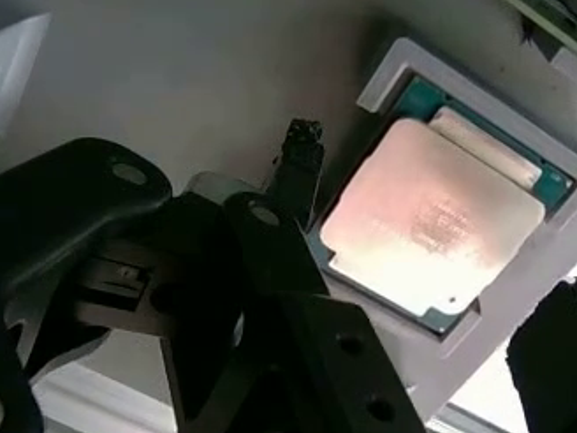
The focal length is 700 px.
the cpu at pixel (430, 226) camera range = 6.4in
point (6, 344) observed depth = 2.9in
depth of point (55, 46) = 6.8in
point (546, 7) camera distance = 5.2in
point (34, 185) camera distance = 3.8in
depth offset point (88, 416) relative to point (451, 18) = 3.2in
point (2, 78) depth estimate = 6.7in
